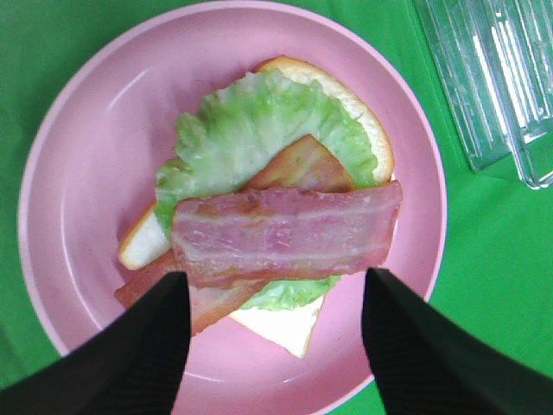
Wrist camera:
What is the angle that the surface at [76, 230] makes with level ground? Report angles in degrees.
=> 26°
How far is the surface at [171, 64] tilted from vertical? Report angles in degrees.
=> 58°
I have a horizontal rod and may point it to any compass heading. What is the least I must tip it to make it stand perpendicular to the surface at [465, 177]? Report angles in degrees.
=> 90°
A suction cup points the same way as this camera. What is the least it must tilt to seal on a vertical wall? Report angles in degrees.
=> 70°
